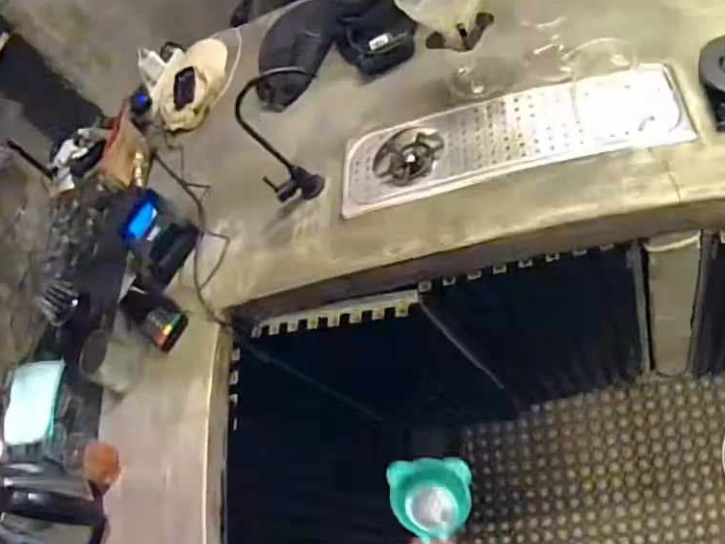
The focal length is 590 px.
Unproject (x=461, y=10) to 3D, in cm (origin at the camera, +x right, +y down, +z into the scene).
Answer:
(11.1, -36.7, 76.5)

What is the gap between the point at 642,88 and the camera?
2.499ft

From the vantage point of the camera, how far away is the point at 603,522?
4.098 ft

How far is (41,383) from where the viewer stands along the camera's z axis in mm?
969

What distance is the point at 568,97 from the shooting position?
2.635ft

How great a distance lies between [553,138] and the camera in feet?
2.600

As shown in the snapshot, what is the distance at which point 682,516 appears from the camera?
1173 millimetres

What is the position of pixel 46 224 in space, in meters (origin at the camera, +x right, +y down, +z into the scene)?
(-0.726, -0.133, 1.199)

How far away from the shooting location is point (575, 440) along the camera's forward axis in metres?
1.399

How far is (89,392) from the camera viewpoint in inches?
41.66

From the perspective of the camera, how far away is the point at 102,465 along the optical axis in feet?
2.932

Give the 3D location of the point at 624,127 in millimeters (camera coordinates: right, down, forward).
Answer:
(346, -210, 746)
